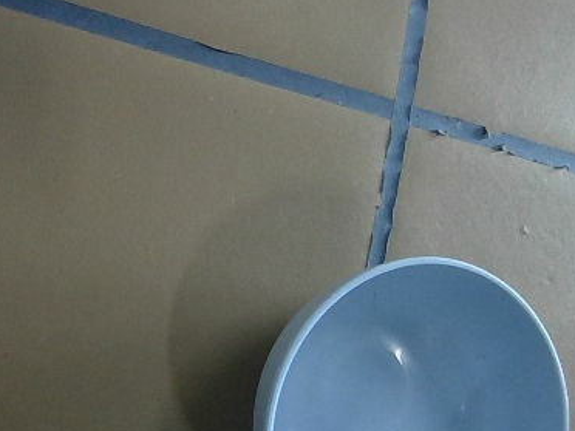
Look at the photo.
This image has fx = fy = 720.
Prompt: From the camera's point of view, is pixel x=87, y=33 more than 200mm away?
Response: Yes.

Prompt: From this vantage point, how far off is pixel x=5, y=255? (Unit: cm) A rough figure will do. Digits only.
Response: 27

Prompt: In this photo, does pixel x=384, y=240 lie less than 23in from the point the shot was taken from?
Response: Yes.

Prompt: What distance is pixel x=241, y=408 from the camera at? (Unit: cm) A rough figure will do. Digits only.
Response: 31

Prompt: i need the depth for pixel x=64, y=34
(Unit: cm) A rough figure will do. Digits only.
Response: 28

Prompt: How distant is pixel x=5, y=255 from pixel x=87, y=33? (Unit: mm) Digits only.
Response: 96

